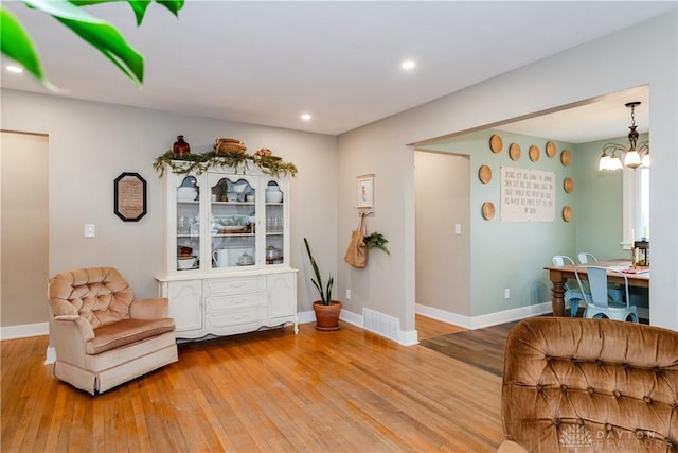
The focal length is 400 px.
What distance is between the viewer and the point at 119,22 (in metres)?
2.38

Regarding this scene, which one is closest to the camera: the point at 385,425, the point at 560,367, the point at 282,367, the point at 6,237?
the point at 560,367

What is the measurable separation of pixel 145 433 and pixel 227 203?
2.45 meters

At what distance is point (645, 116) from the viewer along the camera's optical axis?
14.4ft

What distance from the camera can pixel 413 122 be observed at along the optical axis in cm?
406

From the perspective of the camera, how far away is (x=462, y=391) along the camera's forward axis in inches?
120

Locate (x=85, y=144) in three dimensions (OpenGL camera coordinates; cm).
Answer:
(-244, 78, -385)

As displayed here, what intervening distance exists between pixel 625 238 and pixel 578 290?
125cm

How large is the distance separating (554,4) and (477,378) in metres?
2.70

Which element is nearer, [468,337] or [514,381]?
[514,381]

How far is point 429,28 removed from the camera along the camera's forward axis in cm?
246

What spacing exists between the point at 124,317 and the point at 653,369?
3.69m

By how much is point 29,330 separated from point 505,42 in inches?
211

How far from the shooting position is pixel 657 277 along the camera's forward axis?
7.56 feet

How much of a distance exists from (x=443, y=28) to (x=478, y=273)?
3114 mm

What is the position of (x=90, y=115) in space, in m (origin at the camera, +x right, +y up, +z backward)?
(-2.40, 1.08, -3.88)

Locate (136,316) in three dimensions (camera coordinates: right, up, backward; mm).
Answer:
(-1796, -797, -3549)

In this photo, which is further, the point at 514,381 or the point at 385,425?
the point at 385,425

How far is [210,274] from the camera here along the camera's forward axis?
13.6ft

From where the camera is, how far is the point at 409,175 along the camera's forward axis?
426 centimetres

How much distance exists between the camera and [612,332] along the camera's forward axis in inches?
62.2

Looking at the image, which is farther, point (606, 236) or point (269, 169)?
point (606, 236)

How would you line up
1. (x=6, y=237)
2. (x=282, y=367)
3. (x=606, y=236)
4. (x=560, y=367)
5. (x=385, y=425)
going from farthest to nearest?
1. (x=606, y=236)
2. (x=6, y=237)
3. (x=282, y=367)
4. (x=385, y=425)
5. (x=560, y=367)
